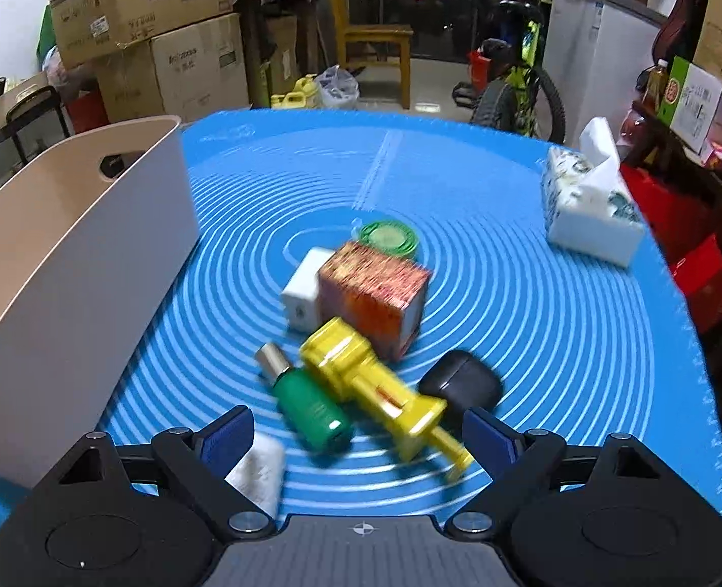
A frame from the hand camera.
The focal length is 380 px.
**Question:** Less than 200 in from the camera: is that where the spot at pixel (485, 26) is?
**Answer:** Yes.

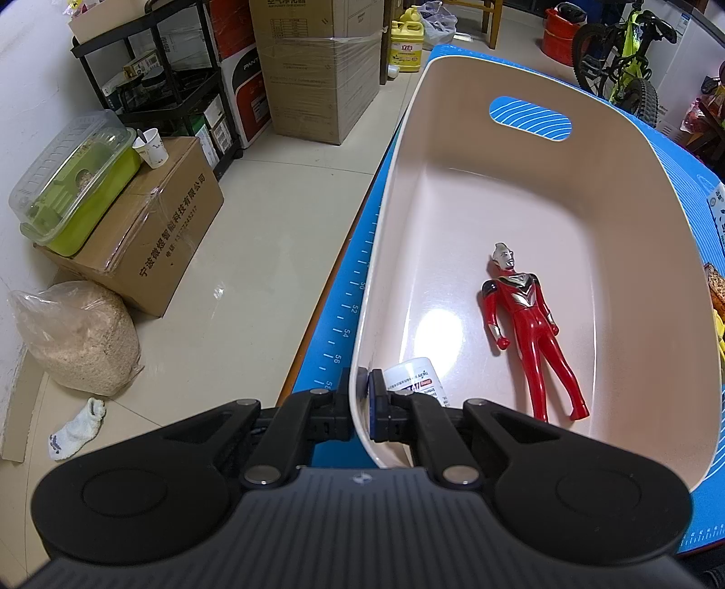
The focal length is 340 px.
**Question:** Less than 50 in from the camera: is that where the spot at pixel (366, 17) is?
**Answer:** Yes.

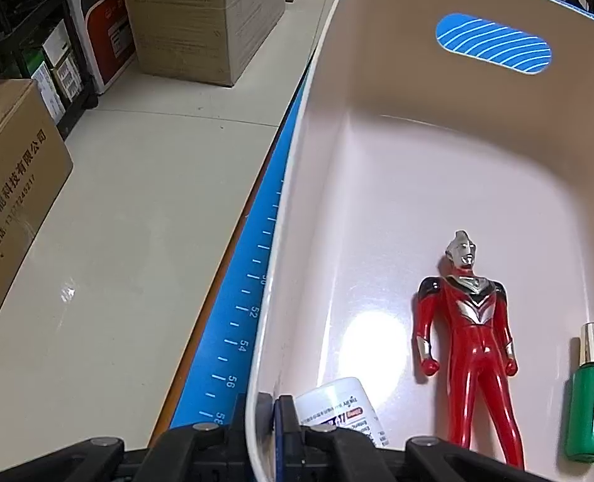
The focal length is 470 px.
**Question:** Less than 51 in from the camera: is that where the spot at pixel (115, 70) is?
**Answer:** Yes.

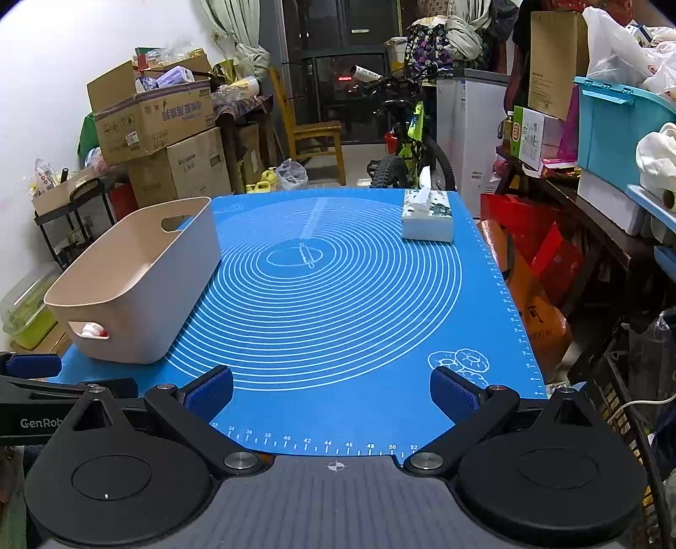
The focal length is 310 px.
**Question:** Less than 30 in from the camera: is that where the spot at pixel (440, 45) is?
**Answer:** No.

